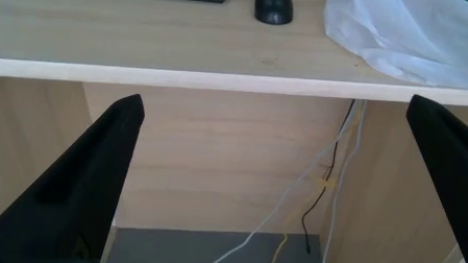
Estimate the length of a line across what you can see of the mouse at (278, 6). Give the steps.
Actual size ≈ 4.8 cm
Opposite edges: (255, 6), (292, 6)
Size in the image = 292 - 255 = 37 px
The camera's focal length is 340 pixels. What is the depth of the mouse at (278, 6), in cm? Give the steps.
Distance from the camera = focal length · actual size / size in the image = 340 · 4.8 / 37 = 44.1 cm
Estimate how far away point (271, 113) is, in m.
0.927
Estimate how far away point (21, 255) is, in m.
0.065
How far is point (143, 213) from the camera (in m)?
1.210
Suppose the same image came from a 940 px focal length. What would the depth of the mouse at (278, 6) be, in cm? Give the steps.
Distance from the camera = focal length · actual size / size in the image = 940 · 4.8 / 37 = 121.9 cm
